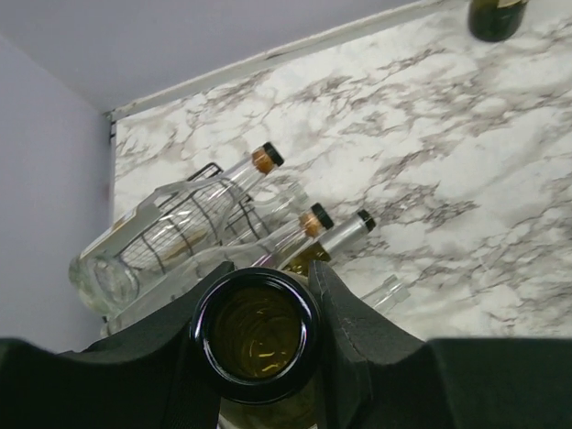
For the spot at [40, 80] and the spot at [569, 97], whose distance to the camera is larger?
the spot at [40, 80]
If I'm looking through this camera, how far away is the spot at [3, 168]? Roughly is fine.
22 inches
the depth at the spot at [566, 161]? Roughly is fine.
19 inches
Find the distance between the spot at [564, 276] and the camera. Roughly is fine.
17 inches
